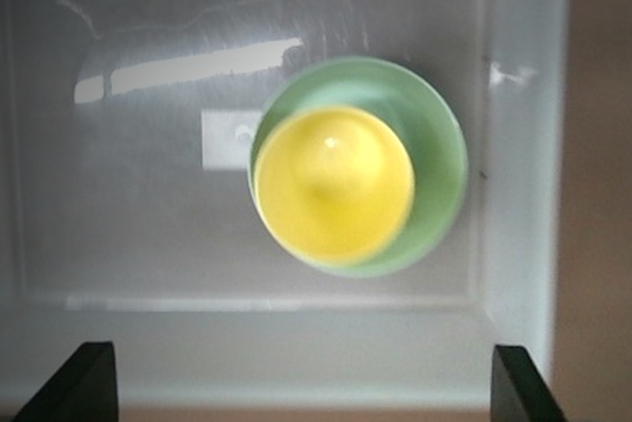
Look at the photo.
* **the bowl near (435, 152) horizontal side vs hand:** Right.
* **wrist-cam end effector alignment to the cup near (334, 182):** Right 0.6 cm, then up 3.0 cm.
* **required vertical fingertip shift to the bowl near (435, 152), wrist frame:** Up 4.1 cm.
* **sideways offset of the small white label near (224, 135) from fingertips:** Left 6.3 cm.
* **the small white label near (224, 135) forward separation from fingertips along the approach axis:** 23.2 cm.
